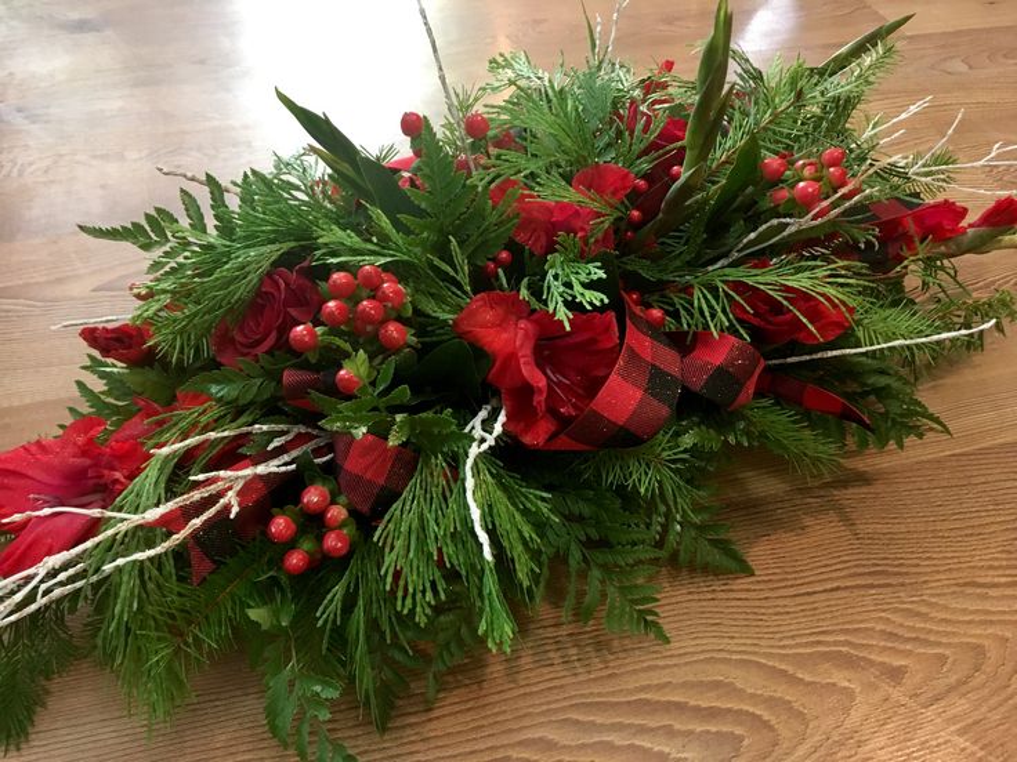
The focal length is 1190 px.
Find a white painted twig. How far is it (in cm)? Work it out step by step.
Pixel: (883, 345)
Opposite edges: (767, 365), (994, 323)
Size in the image = sqrt((994 - 767)**2 + (365 - 323)**2) = 231 px
True size ~ 14.3 cm
Depth = focal length * true size / size in the image = 1190 * 14.3 / 231 = 73.7 cm
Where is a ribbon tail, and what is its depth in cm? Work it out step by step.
Pixel: (810, 398)
Opposite edges: (759, 377), (871, 423)
Size in the image = sqrt((871 - 759)**2 + (423 - 377)**2) = 121 px
True size ~ 8.2 cm
Depth = focal length * true size / size in the image = 1190 * 8.2 / 121 = 80.6 cm
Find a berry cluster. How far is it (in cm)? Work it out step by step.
Pixel: (809, 180)
Opposite edges: (763, 178), (857, 182)
Size in the image = sqrt((857 - 763)**2 + (182 - 178)**2) = 94 px
True size ~ 5.9 cm
Depth = focal length * true size / size in the image = 1190 * 5.9 / 94 = 74.7 cm
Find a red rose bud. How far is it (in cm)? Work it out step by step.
Pixel: (120, 343)
Opposite edges: (78, 334), (154, 351)
Size in the image = sqrt((154 - 78)**2 + (351 - 334)**2) = 78 px
True size ~ 5.2 cm
Depth = focal length * true size / size in the image = 1190 * 5.2 / 78 = 79.3 cm
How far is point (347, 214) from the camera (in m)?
0.776
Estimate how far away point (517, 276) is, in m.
0.791
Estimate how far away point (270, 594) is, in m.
0.724
